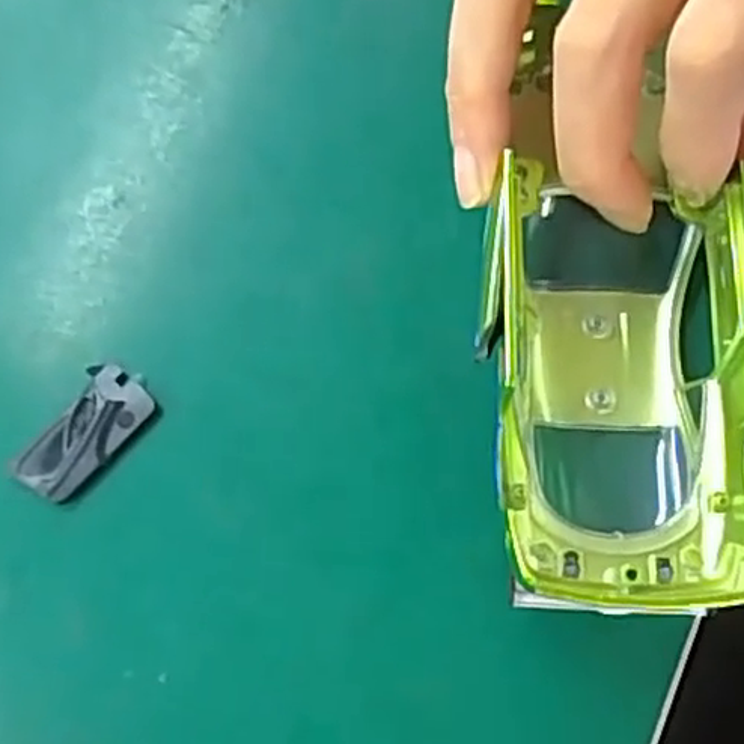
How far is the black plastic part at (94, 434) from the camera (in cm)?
23.1
